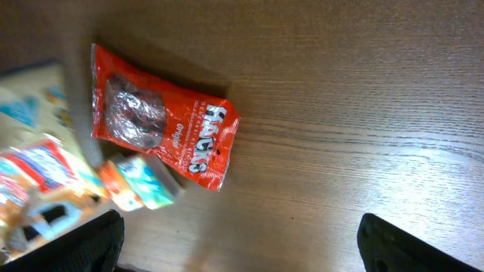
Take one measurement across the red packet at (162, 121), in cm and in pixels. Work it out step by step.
Real span: about 15.8 cm
Opposite edges: (93, 91), (230, 150)
Span in the image = sqrt((230 - 93)^2 + (150 - 91)^2) = 149 px
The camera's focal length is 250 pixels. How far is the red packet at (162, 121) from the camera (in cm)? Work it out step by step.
Depth = focal length * real span / span in the image = 250 * 15.8 / 149 = 26.5 cm
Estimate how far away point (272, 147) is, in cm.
25.9
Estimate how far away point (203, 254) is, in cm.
38.5
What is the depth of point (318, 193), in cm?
27.0
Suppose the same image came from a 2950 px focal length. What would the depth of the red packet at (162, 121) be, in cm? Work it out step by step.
Depth = focal length * real span / span in the image = 2950 * 15.8 / 149 = 312.8 cm
